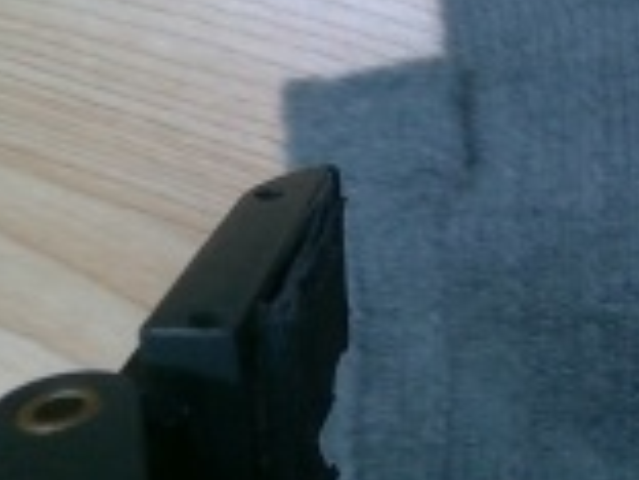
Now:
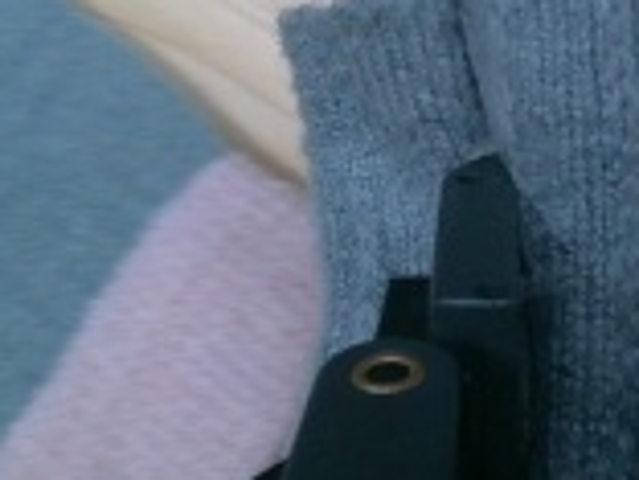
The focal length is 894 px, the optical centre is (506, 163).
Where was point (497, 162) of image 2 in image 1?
moved
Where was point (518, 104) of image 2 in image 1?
moved
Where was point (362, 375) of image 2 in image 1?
on the gripper
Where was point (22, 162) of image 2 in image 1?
out of view
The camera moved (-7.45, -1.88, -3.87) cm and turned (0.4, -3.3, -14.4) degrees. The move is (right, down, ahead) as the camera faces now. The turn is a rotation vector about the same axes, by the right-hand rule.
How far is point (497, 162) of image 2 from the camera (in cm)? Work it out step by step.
Match in image 1: it moved, so can't triangulate
Estimated depth ≈ 10.0 cm
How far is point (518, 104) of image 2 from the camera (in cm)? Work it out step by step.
Match in image 1: it moved, so can't triangulate
Estimated depth ≈ 9.5 cm
